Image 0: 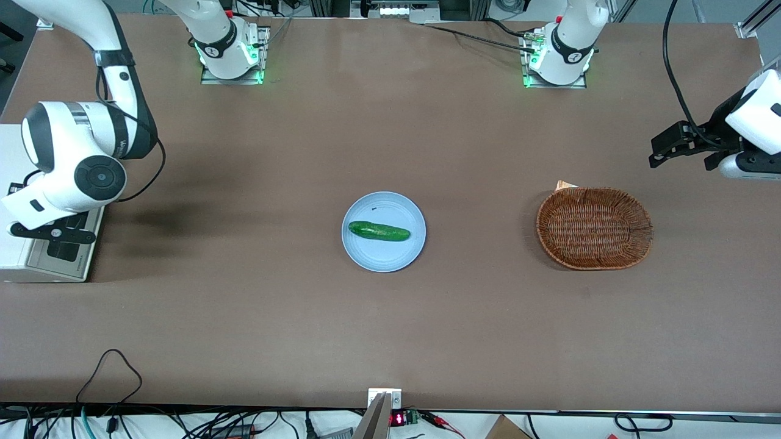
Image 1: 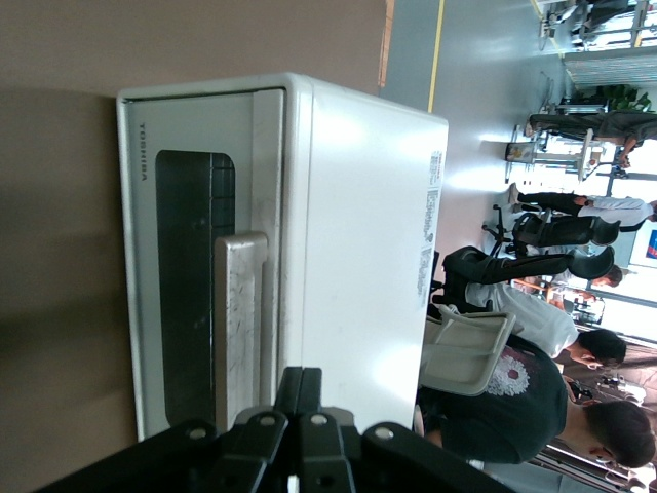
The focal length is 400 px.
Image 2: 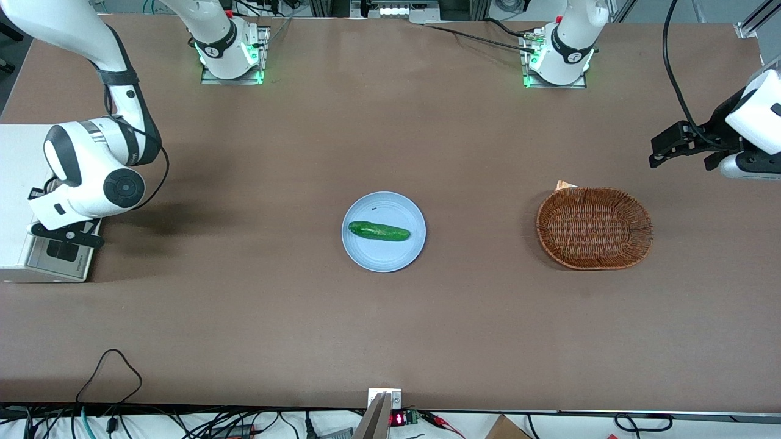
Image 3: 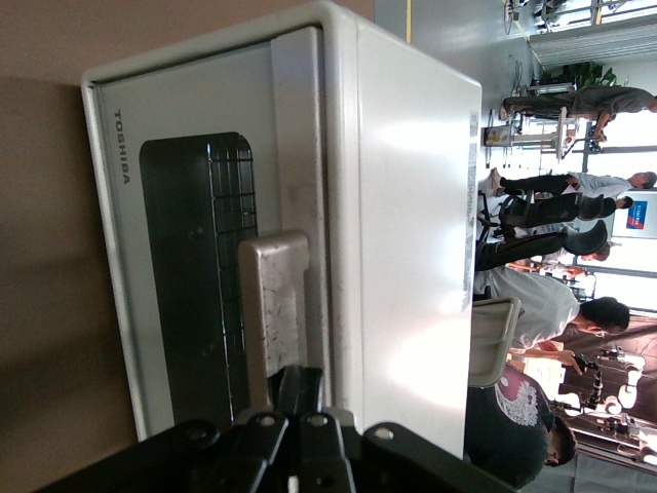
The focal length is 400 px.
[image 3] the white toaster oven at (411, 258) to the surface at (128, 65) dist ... 7 inches
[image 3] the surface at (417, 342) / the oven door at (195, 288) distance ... 5 inches
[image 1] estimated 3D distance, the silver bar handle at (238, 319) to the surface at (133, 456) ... 5 inches
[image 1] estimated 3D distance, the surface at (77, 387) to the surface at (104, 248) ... 5 inches
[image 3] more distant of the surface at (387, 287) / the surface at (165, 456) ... The surface at (387, 287)
